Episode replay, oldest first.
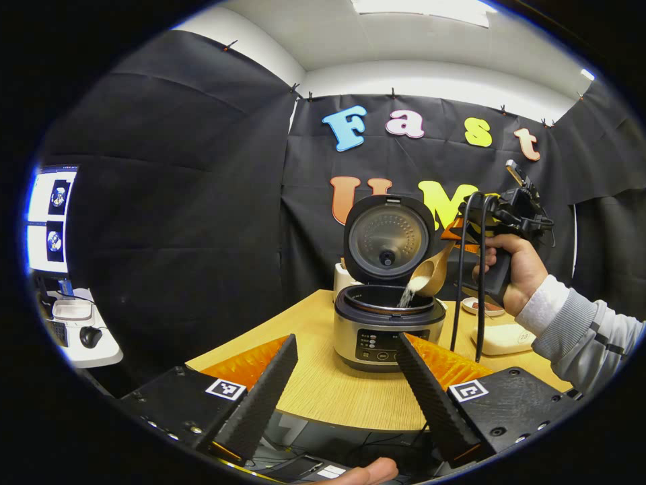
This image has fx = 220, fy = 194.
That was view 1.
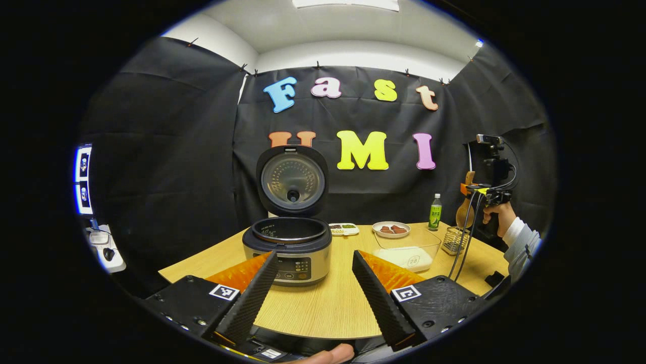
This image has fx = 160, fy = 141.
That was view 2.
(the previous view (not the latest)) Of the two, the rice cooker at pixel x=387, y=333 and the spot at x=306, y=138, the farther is the spot at x=306, y=138.
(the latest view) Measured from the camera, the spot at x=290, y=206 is 50.3 centimeters away.
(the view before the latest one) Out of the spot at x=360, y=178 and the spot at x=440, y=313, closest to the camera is the spot at x=440, y=313.
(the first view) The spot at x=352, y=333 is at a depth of 33.5 centimeters.
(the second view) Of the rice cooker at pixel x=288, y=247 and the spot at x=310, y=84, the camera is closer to the rice cooker at pixel x=288, y=247.
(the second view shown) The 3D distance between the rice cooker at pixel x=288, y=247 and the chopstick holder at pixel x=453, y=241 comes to 55.1 centimeters.
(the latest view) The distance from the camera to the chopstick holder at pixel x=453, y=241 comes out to 39.7 centimeters.
